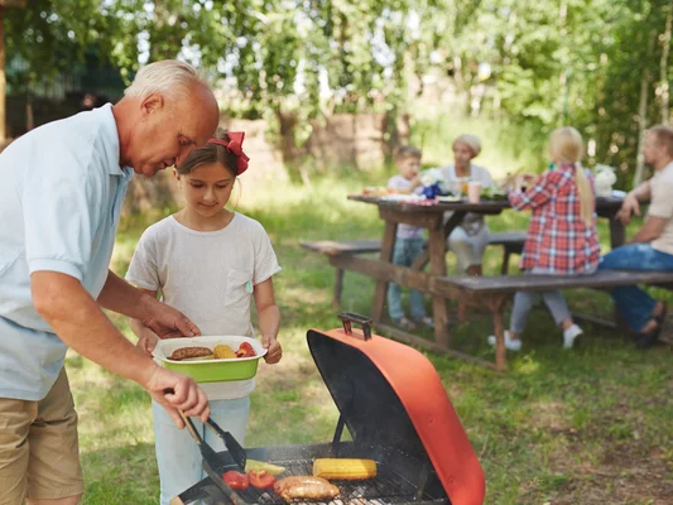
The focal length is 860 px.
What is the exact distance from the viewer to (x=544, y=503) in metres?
3.92

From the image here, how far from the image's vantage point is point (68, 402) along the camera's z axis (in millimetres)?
2514

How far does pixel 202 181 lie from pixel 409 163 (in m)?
5.04

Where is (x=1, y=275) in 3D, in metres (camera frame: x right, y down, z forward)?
(-0.79, 0.06, 2.04)

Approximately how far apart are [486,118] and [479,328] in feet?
36.0

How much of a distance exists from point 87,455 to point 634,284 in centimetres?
428

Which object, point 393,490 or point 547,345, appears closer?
point 393,490

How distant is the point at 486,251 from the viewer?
32.5ft

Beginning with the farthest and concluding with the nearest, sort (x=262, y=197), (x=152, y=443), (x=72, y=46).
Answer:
(x=72, y=46) > (x=262, y=197) > (x=152, y=443)

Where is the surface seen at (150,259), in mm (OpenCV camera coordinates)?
(-620, 23, 2870)

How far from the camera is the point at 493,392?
5.45 metres

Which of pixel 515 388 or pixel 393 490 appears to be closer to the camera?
pixel 393 490

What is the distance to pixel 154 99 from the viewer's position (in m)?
2.05

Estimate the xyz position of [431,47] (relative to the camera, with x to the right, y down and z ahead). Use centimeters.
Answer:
(165, -356, 1495)

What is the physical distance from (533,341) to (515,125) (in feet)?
33.2

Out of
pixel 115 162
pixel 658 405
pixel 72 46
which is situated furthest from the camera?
pixel 72 46

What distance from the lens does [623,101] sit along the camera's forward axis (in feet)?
46.9

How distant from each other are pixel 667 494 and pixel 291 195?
339 inches

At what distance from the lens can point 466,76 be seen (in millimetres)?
17874

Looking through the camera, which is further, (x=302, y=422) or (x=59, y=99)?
(x=59, y=99)

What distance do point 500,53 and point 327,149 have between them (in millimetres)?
6800

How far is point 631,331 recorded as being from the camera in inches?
275

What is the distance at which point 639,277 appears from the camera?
6394 mm
